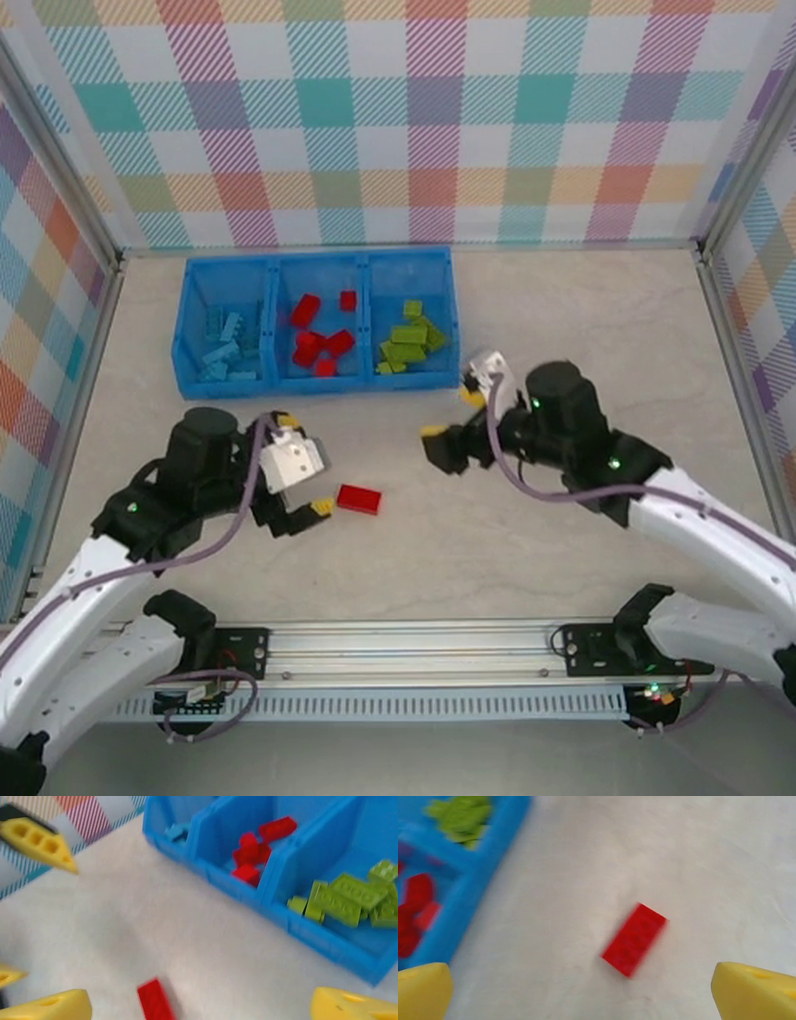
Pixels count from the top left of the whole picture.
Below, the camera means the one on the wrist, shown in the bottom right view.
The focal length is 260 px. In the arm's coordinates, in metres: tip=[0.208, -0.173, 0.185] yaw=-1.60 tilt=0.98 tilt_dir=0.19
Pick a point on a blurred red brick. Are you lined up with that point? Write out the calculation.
Blurred red brick: pixel (634, 939)
Going straight down, the gripper lands at: (639, 1000)
Error right in the picture ≈ 0.005 m
Error up in the picture ≈ 0.050 m
Picture right, in the arm's axes = (cos(yaw), sin(yaw)) = (cos(-1.60), sin(-1.60)) = (-0.029, -1.000)
Picture up, in the arm's axes = (-sin(yaw), cos(yaw)) = (1.000, -0.029)
Move = error right * picture right + error up * picture up = 0.005 * (-0.029, -1.000) + 0.050 * (1.000, -0.029) = (0.050, -0.006) m
Target = tip + move = (0.208, -0.173) + (0.050, -0.006) = (0.258, -0.179) m
Length of the move = sqrt(0.050^2 + (-0.006)^2) = 0.050 m
Lined up (within 0.02 m)? 0.050 >= 0.02, so no
